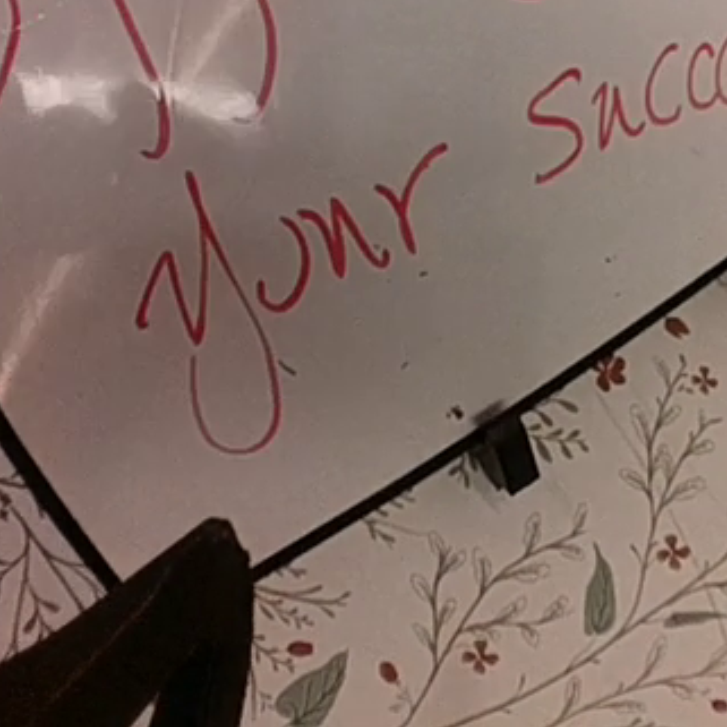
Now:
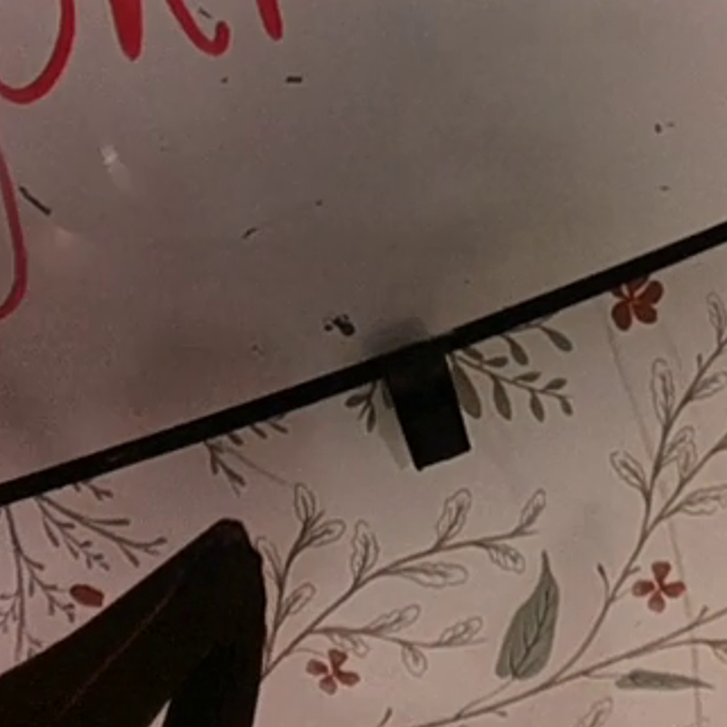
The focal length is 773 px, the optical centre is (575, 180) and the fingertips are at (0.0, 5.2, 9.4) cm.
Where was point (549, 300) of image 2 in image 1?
[566, 375]
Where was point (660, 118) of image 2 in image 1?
[608, 254]
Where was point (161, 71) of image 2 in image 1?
[356, 282]
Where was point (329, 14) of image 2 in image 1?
[438, 236]
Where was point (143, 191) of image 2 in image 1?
[348, 351]
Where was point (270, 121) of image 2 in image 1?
[413, 299]
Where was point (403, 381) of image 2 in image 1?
[500, 436]
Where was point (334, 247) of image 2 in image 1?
[450, 365]
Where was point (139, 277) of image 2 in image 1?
[346, 403]
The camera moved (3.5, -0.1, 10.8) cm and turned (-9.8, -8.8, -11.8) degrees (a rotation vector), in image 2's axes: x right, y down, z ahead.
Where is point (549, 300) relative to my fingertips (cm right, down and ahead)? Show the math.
Match in image 1: (566, 375)
Lens distortion: small
Without the rotation = (566, 375) rotated by (9.8, 8.8, 11.8) degrees = (658, 247)
Shift in x = 658 − 549 = 109 px
Pixels from centre = 658 − 575 = 83 px
Depth = (focal length × move right − pixels from centre × move ahead) / shift = (773 × 3.5 − 83 × 10.8) / 109 = (2705.5 − 896.4) / 109 = 1809.1 / 109 = 16.6 cm
Right of the camera = (x − centre x) × depth / focal length = (549 − 575) × 16.6 / 773 = -0.6 cm
Down from the camera = (y − centre y) × depth / focal length = (300 − 180) × 16.6 / 773 = 2.6 cm
From the fingertips = (right, down, depth) − fingertips = (-0.6, 2.6, 16.6) − (0.0, 5.2, 9.4) = (-0.6, -2.6, 7.2) cm
If I closed now, would that point be between the fingertips? no
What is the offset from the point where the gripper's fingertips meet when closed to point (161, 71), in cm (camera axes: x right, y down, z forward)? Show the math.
Match in image 1: (356, 282)
Lens distortion: too large to triangulate
Depth ≈ 10.6 cm
Right of the camera ≈ -6.3 cm
Down from the camera ≈ -1.7 cm
From the fingertips = (right, down, depth) − fingertips = (-6.3, -1.7, 10.6) − (0.0, 5.2, 9.4) = (-6.3, -6.9, 1.2) cm
If I closed now, would that point be between the fingertips? no
